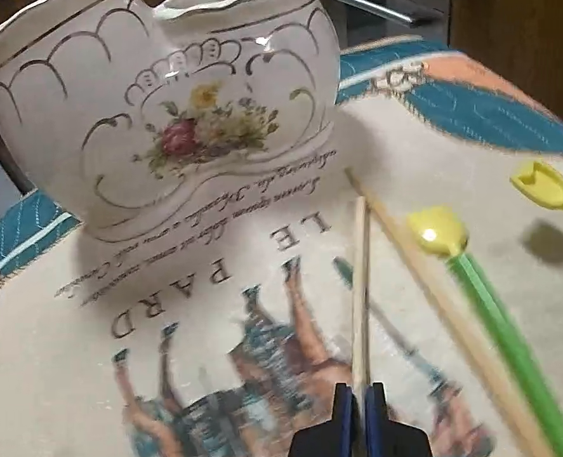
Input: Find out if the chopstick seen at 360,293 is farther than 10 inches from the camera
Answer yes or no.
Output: No.
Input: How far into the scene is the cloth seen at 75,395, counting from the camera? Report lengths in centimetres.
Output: The cloth seen at 75,395 sits about 14.6 centimetres away.
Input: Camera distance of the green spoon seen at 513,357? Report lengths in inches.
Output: The camera is 4.5 inches from the green spoon seen at 513,357.
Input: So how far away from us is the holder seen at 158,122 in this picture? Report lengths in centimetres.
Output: Close to 16.4 centimetres.
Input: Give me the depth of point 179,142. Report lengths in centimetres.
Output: Approximately 17.8 centimetres.
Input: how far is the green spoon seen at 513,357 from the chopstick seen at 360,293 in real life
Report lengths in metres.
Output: Just about 0.063 metres.
